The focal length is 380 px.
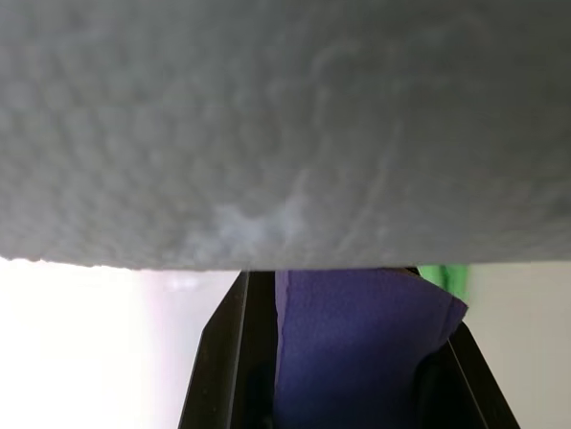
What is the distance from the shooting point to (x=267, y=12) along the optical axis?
0.041 meters

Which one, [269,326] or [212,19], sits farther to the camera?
[269,326]

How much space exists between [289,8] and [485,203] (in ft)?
0.115

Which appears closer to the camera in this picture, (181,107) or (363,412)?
(181,107)

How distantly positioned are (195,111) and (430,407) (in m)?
0.065

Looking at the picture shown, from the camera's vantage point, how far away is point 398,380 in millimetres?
67

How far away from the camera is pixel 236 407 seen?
2.26 inches

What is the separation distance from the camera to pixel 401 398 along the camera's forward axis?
6.8cm

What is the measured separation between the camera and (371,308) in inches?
2.41

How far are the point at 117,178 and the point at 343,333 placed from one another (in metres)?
0.042

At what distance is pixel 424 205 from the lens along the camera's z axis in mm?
51

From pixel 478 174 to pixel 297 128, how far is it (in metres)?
0.024

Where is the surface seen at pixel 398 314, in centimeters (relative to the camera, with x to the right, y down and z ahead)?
(1.9, 1.7, 6.3)

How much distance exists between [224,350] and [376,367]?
0.026m

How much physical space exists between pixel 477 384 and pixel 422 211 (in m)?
0.034

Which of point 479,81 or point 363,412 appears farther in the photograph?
point 363,412

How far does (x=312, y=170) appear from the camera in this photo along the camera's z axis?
0.049 m

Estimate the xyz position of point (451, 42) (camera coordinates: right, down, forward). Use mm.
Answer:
(18, -19, 41)

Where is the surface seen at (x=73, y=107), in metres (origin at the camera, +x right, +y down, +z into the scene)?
(-0.025, -0.013, 0.044)

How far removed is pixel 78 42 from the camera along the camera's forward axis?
0.135 feet

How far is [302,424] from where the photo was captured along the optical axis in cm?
6.3
